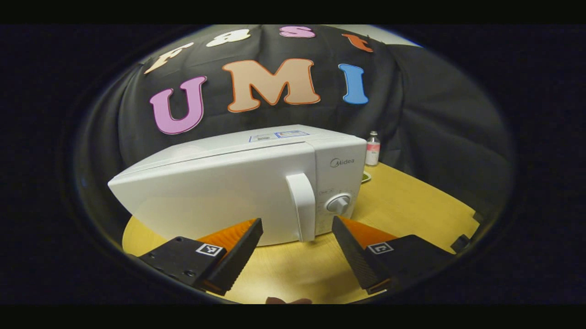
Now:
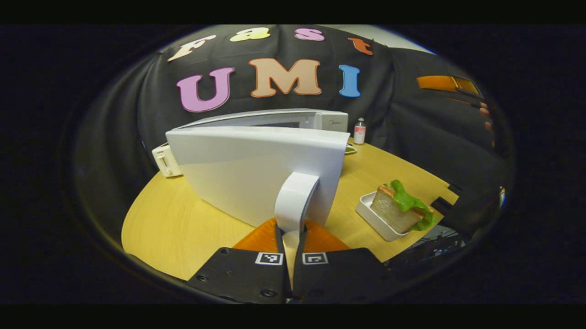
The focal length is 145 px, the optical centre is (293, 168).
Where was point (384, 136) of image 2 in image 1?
[398, 149]
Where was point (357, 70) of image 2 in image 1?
[360, 70]
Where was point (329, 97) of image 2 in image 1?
[331, 106]
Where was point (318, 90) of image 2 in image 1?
[316, 98]
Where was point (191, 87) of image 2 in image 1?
[163, 104]
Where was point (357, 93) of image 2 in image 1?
[364, 99]
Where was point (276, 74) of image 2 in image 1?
[258, 79]
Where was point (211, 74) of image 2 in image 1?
[182, 86]
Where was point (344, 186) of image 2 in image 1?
hidden
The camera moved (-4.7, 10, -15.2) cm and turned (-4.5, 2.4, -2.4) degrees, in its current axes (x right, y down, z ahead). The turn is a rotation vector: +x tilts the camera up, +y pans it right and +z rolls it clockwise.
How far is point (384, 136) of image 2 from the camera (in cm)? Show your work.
Same point in image 1: (398, 149)
Lens distortion: too large to triangulate
Depth by eye ≈ 92.9 cm
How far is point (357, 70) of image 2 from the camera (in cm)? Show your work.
Same point in image 1: (360, 70)
Lens distortion: too large to triangulate
Depth by eye ≈ 61.2 cm
